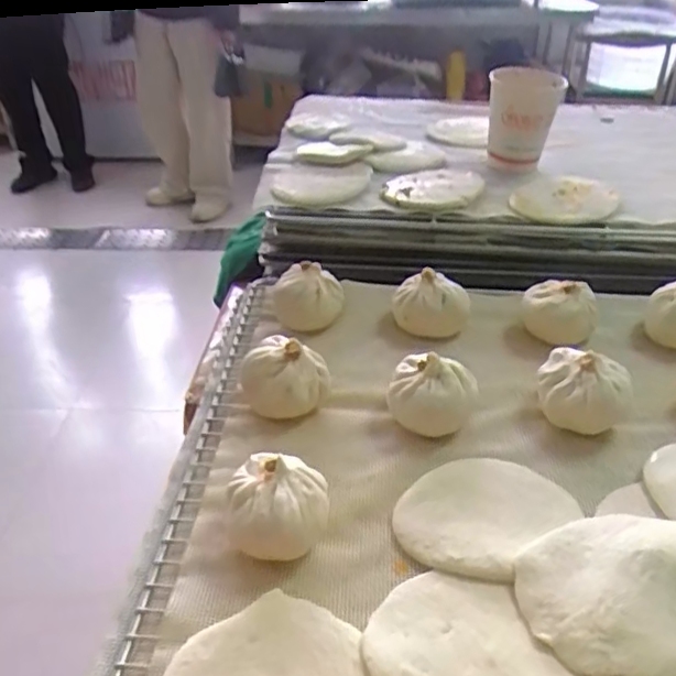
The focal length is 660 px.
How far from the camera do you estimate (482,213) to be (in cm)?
60.7

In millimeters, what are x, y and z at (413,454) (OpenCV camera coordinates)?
(47, 73, 418)

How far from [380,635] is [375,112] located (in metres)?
0.728

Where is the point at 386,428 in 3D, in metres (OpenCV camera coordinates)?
(0.032, 0.060, 0.439)

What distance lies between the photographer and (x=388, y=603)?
0.326 m

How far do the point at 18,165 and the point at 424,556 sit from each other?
2.663 m

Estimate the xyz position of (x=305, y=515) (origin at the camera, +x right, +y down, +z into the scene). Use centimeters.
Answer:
(-1.6, 8.9, 33.4)

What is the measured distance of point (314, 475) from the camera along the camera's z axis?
1.158ft

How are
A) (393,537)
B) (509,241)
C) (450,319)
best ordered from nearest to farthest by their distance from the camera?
1. (393,537)
2. (450,319)
3. (509,241)

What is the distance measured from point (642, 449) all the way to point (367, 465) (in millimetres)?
177

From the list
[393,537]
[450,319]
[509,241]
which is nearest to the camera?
[393,537]

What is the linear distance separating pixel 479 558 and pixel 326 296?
24.6cm

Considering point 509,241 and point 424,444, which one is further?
point 509,241

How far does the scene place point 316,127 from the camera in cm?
82.8

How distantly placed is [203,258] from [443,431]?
2.455 metres

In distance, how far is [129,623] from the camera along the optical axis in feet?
1.074

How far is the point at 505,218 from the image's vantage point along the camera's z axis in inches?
23.50

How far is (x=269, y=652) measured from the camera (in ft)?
0.987

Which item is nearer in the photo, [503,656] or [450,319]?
[503,656]

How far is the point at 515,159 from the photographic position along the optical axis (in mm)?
675

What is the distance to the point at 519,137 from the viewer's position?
0.669m

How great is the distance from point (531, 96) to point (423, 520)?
1.598ft

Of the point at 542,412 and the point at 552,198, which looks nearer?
the point at 542,412
